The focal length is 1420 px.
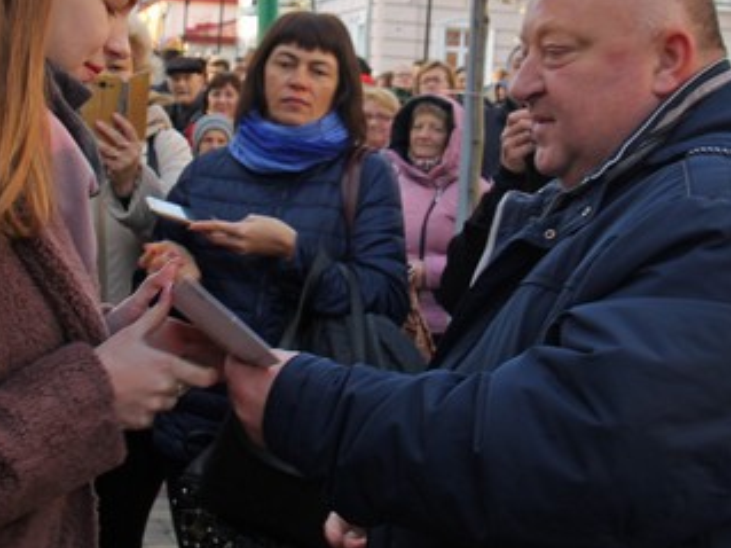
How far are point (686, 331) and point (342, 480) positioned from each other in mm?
544

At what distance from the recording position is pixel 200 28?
6968 centimetres

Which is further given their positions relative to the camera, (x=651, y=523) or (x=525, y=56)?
(x=525, y=56)

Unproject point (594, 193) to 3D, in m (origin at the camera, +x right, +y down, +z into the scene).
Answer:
(0.36, -0.13, 2.24)

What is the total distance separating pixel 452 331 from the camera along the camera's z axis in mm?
2366

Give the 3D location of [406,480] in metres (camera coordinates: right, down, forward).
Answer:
(0.06, 0.29, 2.02)

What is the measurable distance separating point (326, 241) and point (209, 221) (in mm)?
374

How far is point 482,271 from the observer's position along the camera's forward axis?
2386mm

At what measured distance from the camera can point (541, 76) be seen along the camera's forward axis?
2.35 meters

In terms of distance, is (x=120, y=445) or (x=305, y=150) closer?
(x=120, y=445)

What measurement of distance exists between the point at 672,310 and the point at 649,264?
10cm

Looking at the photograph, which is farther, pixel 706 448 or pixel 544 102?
pixel 544 102

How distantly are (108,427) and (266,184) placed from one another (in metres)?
2.33

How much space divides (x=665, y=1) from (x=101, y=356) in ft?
3.47

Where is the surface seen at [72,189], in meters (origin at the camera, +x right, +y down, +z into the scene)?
(-0.47, -0.14, 2.25)

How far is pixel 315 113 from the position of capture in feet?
14.7

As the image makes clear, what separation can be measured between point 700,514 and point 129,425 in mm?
844

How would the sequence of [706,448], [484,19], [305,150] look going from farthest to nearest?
1. [484,19]
2. [305,150]
3. [706,448]

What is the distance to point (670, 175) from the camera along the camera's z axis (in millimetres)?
2089

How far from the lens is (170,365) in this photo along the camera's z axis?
2.18 m

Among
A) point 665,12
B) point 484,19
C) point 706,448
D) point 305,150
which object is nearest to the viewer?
point 706,448

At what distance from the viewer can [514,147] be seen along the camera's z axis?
16.2 ft

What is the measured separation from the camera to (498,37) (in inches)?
1587
